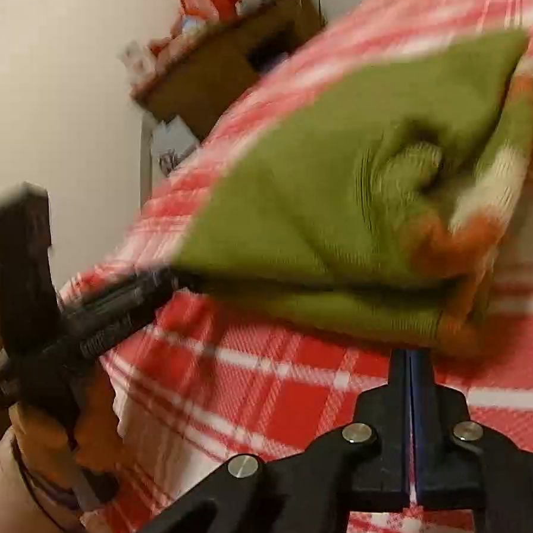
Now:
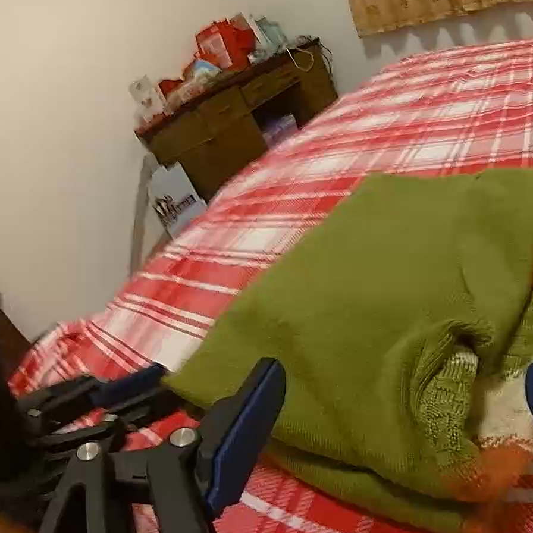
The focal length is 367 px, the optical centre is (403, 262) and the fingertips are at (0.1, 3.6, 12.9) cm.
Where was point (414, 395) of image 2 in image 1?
[372, 178]
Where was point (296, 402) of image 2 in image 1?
[272, 234]
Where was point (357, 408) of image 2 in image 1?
[324, 214]
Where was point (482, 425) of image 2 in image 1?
[453, 216]
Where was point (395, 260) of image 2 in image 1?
[371, 109]
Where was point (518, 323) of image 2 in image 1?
[488, 135]
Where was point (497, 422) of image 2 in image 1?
[465, 207]
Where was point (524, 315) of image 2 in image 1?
[494, 129]
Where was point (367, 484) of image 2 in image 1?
[346, 304]
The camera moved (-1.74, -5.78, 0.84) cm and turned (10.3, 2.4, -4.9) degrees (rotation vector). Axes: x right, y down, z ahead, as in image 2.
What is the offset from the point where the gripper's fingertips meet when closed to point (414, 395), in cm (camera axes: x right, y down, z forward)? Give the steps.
In image 1: (372, 178)
Lens distortion: small
Without the rotation = (372, 178) rotated by (-10.3, -2.4, 4.9) degrees = (362, 242)
Disparity in y = 242 - 395 = -153 px
Pixels from centre = 242 - 262 = -20 px
Depth = (focal length * move down - pixels from centre * move ahead) / disparity = (367 * (-5.78) - (-20) * 0.84) / (-153) = (-2121.26 - (-16.8)) / (-153) = -2104.46 / (-153) = 13.8 cm
Right of the camera ~ 0.4 cm
Down from the camera ~ 5.2 cm
Offset = (right, down, depth) - fingertips = (0.4, 5.2, 13.8) - (0.1, 3.6, 12.9) = (0.3, 1.6, 0.9) cm
If I closed now, would that point be between the fingertips? maybe
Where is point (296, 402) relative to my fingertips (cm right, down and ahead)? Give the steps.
In image 1: (272, 234)
Lens distortion: too large to triangulate
Depth by eye ~ 16.4 cm
Right of the camera ~ -5.2 cm
Down from the camera ~ 6.8 cm
Offset = (right, down, depth) - fingertips = (-5.2, 6.8, 16.4) - (0.1, 3.6, 12.9) = (-5.3, 3.2, 3.5) cm
If I closed now, would that point be between the fingertips? no
